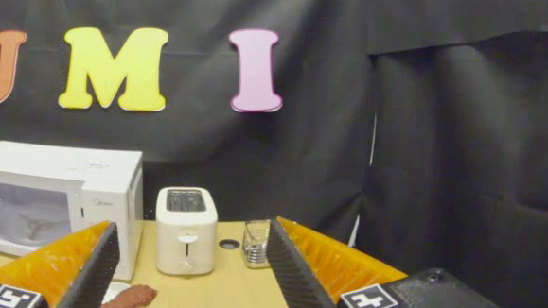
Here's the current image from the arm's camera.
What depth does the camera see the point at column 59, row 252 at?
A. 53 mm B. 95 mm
B
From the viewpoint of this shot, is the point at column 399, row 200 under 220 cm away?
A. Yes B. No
A
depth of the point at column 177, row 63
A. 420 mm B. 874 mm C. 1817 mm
B
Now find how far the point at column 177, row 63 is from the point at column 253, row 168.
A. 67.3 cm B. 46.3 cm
B
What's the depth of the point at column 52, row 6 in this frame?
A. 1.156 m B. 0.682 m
B
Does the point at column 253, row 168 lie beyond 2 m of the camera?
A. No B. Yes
A
